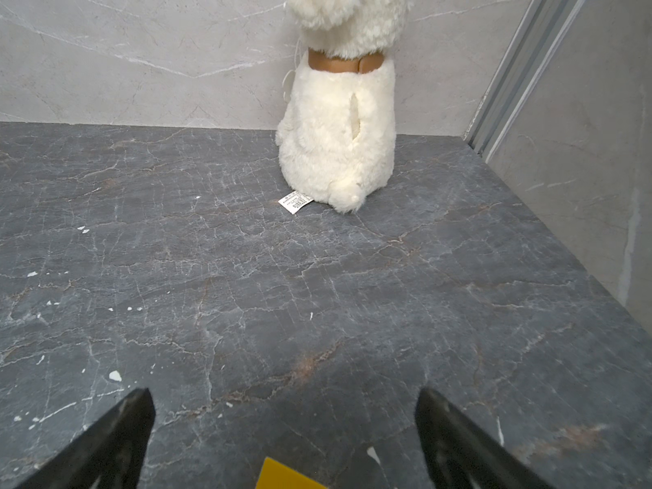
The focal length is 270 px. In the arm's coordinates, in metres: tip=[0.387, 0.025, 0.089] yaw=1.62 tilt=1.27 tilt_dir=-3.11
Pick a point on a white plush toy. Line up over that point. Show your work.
White plush toy: at (336, 126)
Spot straight below the gripper: (282, 456)
Error right in the image ~ 0.039 m
Error up in the image ~ 0.207 m
Image right, in the arm's axes = (cos(yaw), sin(yaw)) = (cos(1.62), sin(1.62)) = (-0.049, 0.999)
Image up, in the arm's axes = (-sin(yaw), cos(yaw)) = (-0.999, -0.049)
Move = error right * image right + error up * image up = 0.039 * (-0.049, 0.999) + 0.207 * (-0.999, -0.049) = (-0.209, 0.029) m
Target = tip + move = (0.387, 0.025) + (-0.209, 0.029) = (0.178, 0.054) m
Distance to move = sqrt((-0.209)**2 + 0.029**2) = 0.211 m
Lined up to begin with (within 0.02 m)? 0.211 >= 0.02, so no
